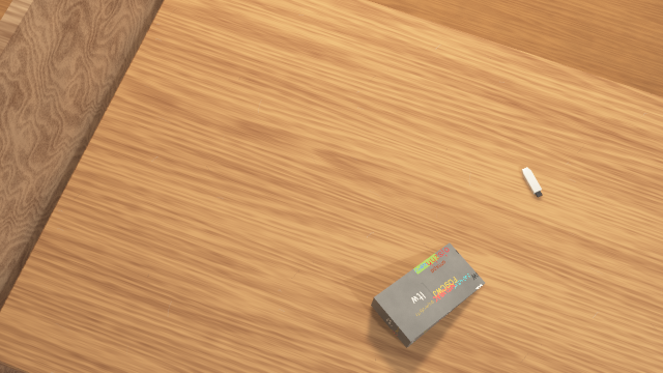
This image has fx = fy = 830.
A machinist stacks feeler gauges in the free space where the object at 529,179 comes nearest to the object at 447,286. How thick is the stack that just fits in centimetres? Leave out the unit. 13.5
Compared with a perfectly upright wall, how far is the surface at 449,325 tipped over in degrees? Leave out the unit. 90
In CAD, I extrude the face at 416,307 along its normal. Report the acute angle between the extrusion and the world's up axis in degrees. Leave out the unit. 16
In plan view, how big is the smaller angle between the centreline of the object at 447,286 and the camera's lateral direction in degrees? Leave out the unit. 39
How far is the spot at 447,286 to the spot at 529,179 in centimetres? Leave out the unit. 19.5
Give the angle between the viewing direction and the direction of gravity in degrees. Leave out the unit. 22
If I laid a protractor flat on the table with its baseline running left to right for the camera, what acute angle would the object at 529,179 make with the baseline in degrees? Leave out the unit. 66
